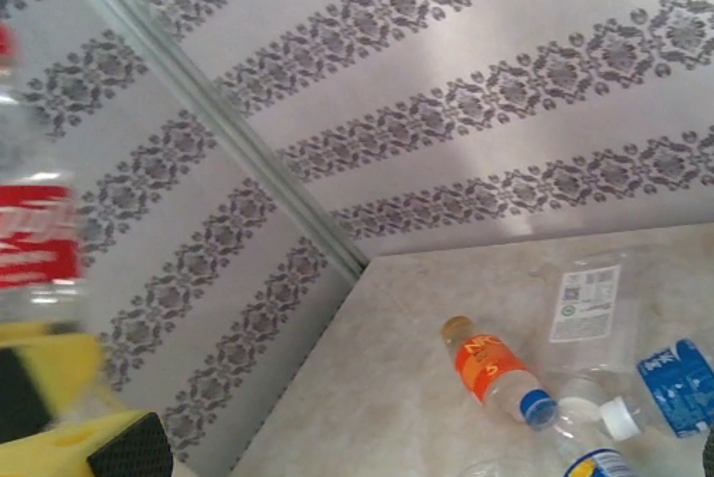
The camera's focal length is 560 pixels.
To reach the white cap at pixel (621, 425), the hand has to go right.
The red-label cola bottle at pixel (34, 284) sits 239 millimetres from the gripper's fingertips.
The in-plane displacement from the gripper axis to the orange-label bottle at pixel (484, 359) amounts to 47 millimetres to the right and 270 millimetres down.
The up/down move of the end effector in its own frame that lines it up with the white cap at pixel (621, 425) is 247 millimetres down.
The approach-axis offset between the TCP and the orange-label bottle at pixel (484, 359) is 352 millimetres.
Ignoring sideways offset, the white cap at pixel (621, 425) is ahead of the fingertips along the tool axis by 244 millimetres.
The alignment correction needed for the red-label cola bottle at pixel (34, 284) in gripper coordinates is 182 millimetres to the left and 58 millimetres down.
